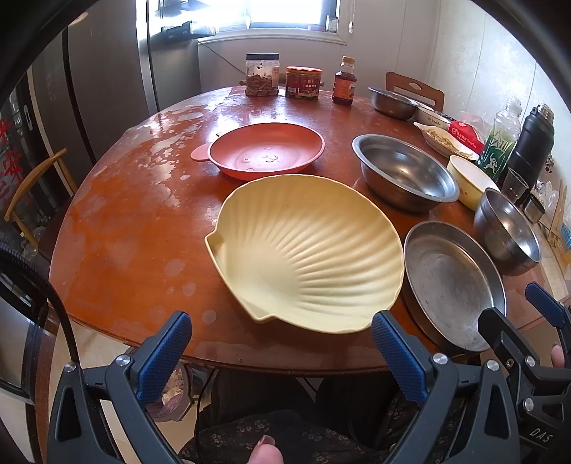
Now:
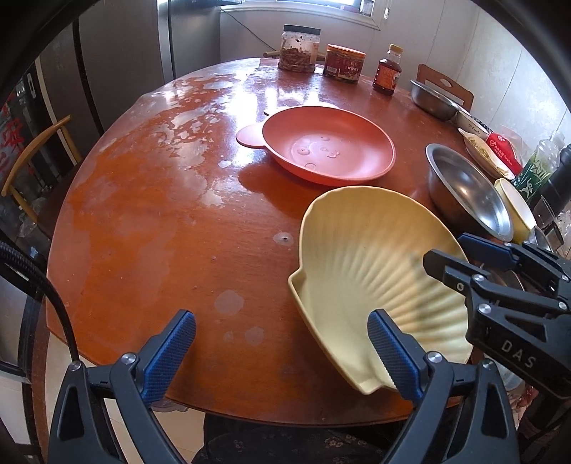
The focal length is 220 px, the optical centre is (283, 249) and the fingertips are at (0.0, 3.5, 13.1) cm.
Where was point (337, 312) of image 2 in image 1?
[252, 269]
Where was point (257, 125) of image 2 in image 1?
[208, 144]
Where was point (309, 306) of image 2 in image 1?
[223, 262]
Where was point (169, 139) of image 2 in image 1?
[147, 163]
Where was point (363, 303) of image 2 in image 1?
[277, 262]
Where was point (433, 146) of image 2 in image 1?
[363, 137]
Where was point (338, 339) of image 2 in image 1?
[249, 288]
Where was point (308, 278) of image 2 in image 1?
[226, 242]
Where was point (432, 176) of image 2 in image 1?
[360, 161]
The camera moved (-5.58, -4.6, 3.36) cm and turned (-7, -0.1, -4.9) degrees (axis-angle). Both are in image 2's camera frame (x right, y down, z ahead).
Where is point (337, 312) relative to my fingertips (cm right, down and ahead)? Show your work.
Match in image 1: (252, 269)
Lens distortion: small
Without the rotation = (252, 269) rotated by (7, 0.1, 4.9) degrees = (252, 239)
Disparity in x = 252 − 337 = -85 px
Pixels from centre = 252 − 283 = -31 px
Depth = (focal length × move right − pixels from centre × move ahead) / disparity = (220 × (-5.58) − (-31) × 3.36) / (-85) = (-1227.6 − (-104.16)) / (-85) = -1123.44 / (-85) = 13.2 cm
Right of the camera ≈ 3.4 cm
Down from the camera ≈ 4.0 cm
Offset = (right, down, depth) − fingertips = (3.4, 4.0, 13.2) − (0.0, 3.5, 13.1) = (3.4, 0.5, 0.1) cm
Between the fingers? maybe
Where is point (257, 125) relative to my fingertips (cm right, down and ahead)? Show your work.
Match in image 1: (208, 144)
Lens distortion: too large to triangulate
Depth ≈ 19.2 cm
Right of the camera ≈ -2.6 cm
Down from the camera ≈ -12.3 cm
Offset = (right, down, depth) − fingertips = (-2.6, -12.3, 19.2) − (0.0, 3.5, 13.1) = (-2.6, -15.8, 6.1) cm
Between the fingers? no
